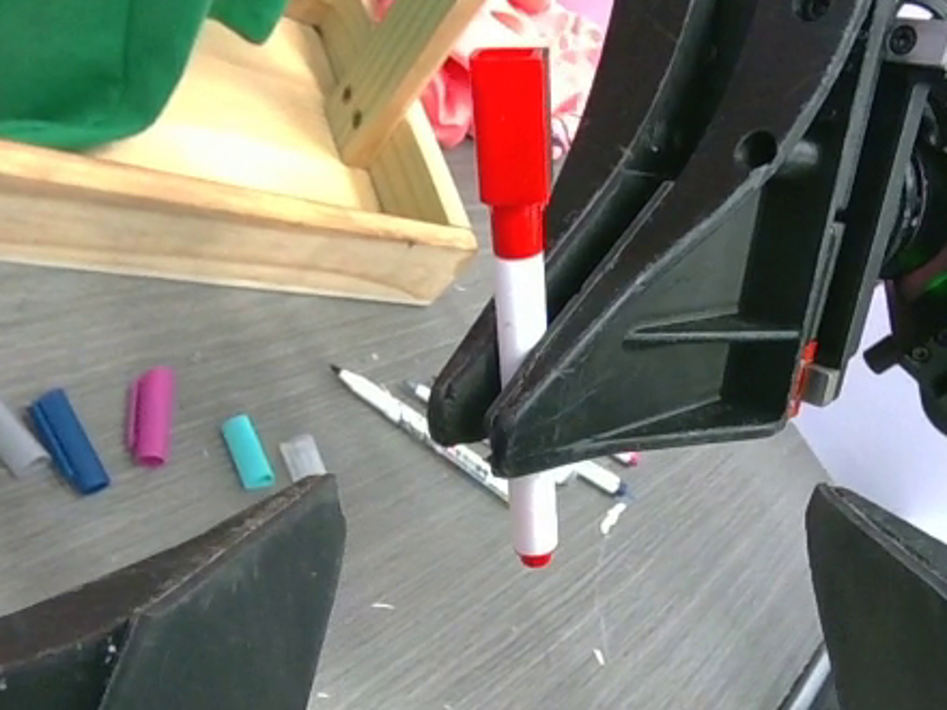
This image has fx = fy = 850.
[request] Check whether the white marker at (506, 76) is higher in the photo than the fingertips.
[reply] Yes.
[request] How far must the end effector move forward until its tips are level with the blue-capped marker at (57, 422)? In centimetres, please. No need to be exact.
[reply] 10 centimetres.
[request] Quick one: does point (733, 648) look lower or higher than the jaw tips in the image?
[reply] Lower.
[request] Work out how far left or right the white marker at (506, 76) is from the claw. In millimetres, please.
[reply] 10 millimetres left.
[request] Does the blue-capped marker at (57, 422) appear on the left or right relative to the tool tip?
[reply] Left.
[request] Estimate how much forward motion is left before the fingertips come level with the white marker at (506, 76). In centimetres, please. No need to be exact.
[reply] 4 centimetres.
